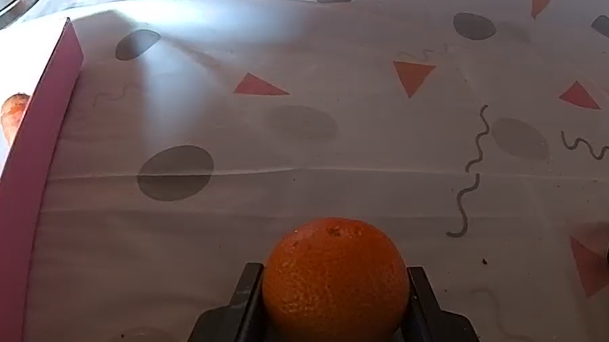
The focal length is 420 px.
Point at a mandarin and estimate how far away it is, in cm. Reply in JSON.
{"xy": [336, 288], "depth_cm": 9.5}
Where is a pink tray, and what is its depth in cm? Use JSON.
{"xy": [15, 210], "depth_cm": 11.2}
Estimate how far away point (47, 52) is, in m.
0.195
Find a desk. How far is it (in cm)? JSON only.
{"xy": [336, 115], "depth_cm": 18.6}
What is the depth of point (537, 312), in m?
0.119
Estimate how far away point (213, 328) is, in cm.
8.5
